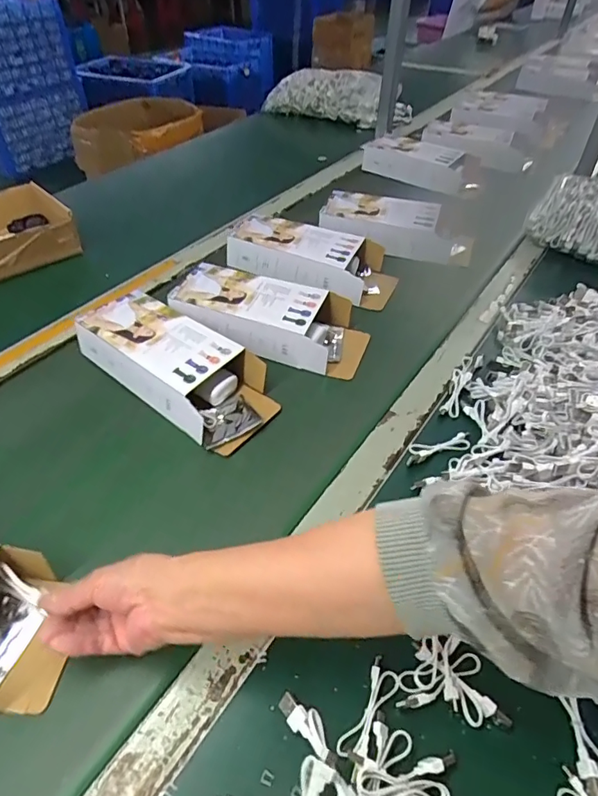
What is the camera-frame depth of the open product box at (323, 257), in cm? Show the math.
Opposite edges: (231, 232), (397, 283)
True size across the view ≈ 26.9 cm
Apparent size = sqrt((397 - 231)^2 + (283 - 232)^2) = 174 px
Focal length ≈ 480 px
Depth = focal length * true size / apparent size = 480 * 26.9 / 174 = 74.2 cm
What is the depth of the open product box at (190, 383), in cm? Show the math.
Opposite edges: (100, 306), (259, 431)
True size across the view ≈ 23.9 cm
Apparent size = sqrt((259 - 100)^2 + (431 - 306)^2) = 202 px
Depth = focal length * true size / apparent size = 480 * 23.9 / 202 = 56.8 cm
